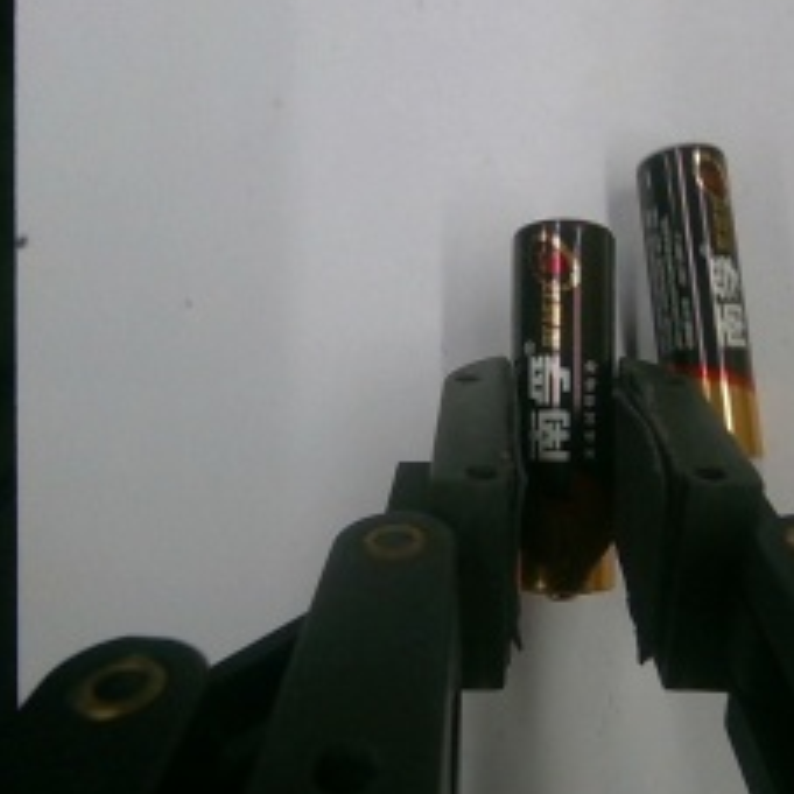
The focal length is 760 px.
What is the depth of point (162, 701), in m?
0.06
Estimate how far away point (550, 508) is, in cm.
9.8
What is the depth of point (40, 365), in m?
0.13
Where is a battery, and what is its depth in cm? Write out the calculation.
Position in the image: (697, 288)
Endpoints: (655, 309), (742, 298)
Span in the image = √((742 − 655)² + (309 − 298)²) = 88 px
Real span ≈ 1.3 cm
Depth = focal length × real span ÷ span in the image = 760 × 1.3 ÷ 88 = 11.2 cm
